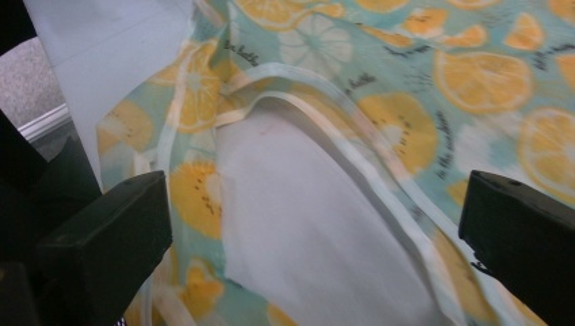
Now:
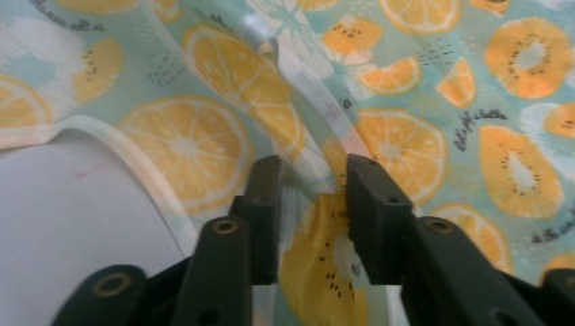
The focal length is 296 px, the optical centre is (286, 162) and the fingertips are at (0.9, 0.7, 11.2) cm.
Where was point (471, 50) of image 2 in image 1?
[532, 4]
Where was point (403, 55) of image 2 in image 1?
[469, 24]
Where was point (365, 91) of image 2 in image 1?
[448, 47]
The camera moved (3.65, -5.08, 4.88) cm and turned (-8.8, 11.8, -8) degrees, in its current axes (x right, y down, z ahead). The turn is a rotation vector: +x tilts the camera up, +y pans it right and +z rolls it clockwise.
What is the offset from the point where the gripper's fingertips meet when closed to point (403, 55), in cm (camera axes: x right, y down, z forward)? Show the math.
In image 1: (469, 24)
Lens distortion: small
Without the rotation = (469, 24) rotated by (8.8, -11.8, 8) degrees = (423, 6)
Parallax in y = 6 - 55 = -49 px
Pixels from centre = 6 - 162 = -156 px
Depth = (focal length × move down - pixels from centre × move ahead) / parallax = (296 × (-5.08) - (-156) × 4.88) / (-49) = (-1503.68 - (-761.28)) / (-49) = -742.4 / (-49) = 15.2 cm
Right of the camera = (x - centre x) × depth / focal length = (403 - 286) × 15.2 / 296 = 6.0 cm
Down from the camera = (y - centre y) × depth / focal length = (55 - 162) × 15.2 / 296 = -5.5 cm
Offset = (right, down, depth) - fingertips = (6.0, -5.5, 15.2) - (0.9, 0.7, 11.2) = (5.1, -6.2, 4.0) cm
Between the fingers? no
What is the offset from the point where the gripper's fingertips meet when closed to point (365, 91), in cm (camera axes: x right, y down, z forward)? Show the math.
In image 1: (448, 47)
Lens distortion: small
Without the rotation = (448, 47) rotated by (8.8, -11.8, 8) degrees = (400, 24)
Parallax in y = 24 - 91 = -67 px
Pixels from centre = 24 - 162 = -138 px
Depth = (focal length × move down - pixels from centre × move ahead) / parallax = (296 × (-5.08) - (-138) × 4.88) / (-67) = (-1503.68 - (-673.44)) / (-67) = -830.24 / (-67) = 12.4 cm
Right of the camera = (x - centre x) × depth / focal length = (365 - 286) × 12.4 / 296 = 3.3 cm
Down from the camera = (y - centre y) × depth / focal length = (91 - 162) × 12.4 / 296 = -3.0 cm
Offset = (right, down, depth) - fingertips = (3.3, -3.0, 12.4) - (0.9, 0.7, 11.2) = (2.4, -3.7, 1.2) cm
Between the fingers? no
